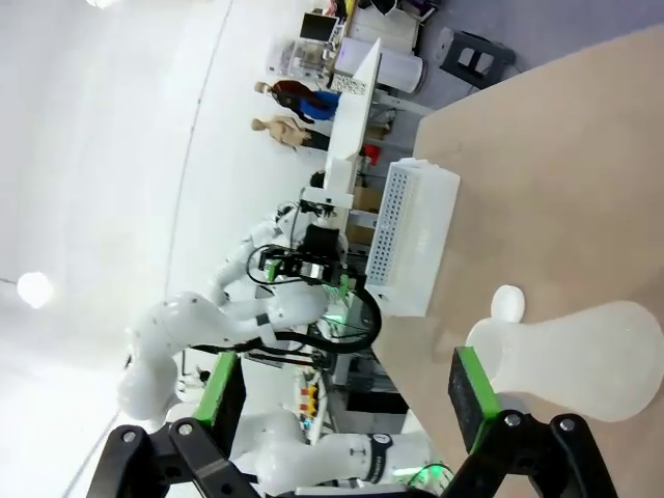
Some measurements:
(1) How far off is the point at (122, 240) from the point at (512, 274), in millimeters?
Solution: Roughly 4611 mm.
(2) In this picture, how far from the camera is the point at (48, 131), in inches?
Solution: The point at (48, 131) sits about 141.2 in away.
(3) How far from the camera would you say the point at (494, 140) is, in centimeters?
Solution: Maybe 53.9 cm.
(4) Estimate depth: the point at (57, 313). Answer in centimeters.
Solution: I'd estimate 396.7 cm.
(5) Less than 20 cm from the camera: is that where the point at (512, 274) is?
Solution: no
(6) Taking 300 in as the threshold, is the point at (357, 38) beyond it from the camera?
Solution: no
